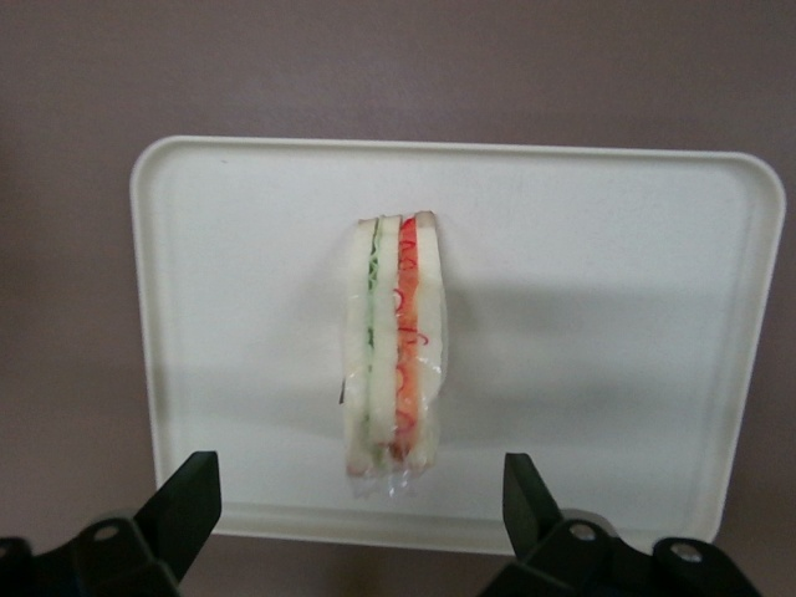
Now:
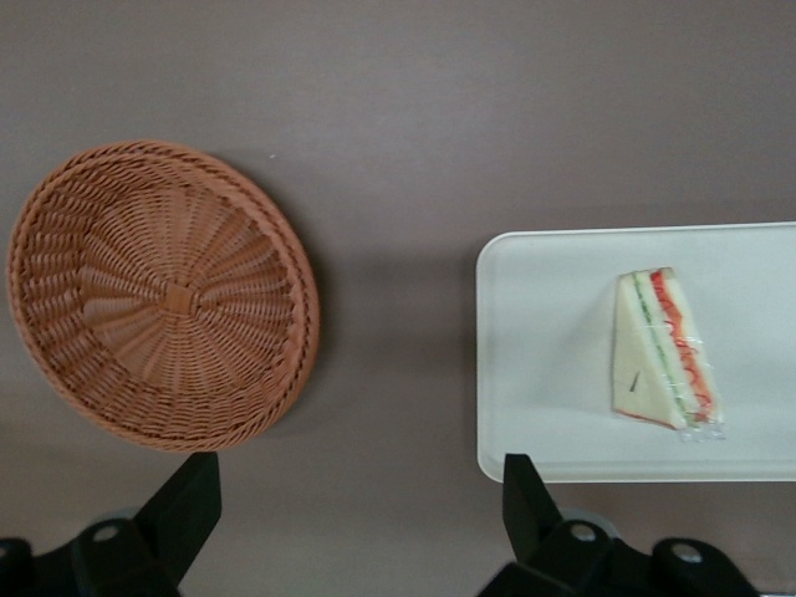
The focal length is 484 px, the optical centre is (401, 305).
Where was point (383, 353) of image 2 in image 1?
[20, 320]
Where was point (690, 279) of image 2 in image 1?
[468, 234]
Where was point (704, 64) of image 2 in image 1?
out of view
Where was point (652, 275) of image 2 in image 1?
[404, 222]
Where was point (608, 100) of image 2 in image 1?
out of view
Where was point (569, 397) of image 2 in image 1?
[294, 408]
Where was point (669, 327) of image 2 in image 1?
[396, 299]
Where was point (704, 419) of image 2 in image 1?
[399, 457]
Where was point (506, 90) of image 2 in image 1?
out of view
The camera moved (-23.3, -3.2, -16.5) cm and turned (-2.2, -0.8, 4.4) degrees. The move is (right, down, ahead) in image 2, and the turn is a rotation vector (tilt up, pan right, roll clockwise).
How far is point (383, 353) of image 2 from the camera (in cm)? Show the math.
Match in image 1: (20, 320)
Lens distortion: small
Without the rotation = (20, 320) rotated by (2.2, 0.8, -4.4) degrees = (33, 330)
Parallax in x = 33 - 383 = -350 px
Pixels from centre = 33 - 401 = -368 px
Depth = (focal length · move right - pixels from centre · move ahead) / parallax = (484 · (-23.3) - (-368) · (-16.5)) / (-350) = (-11277.2 - 6072) / (-350) = -17349.2 / (-350) = 49.6 cm
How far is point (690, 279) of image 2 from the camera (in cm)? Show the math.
Match in image 1: (468, 234)
Lens distortion: small
Without the rotation = (468, 234) rotated by (2.2, 0.8, -4.4) degrees = (469, 210)
Parallax in x = 469 - 690 = -221 px
Pixels from centre = 469 - 401 = 68 px
Depth = (focal length · move right - pixels from centre · move ahead) / parallax = (484 · (-23.3) - 68 · (-16.5)) / (-221) = (-11277.2 - (-1122)) / (-221) = -10155.2 / (-221) = 46.0 cm
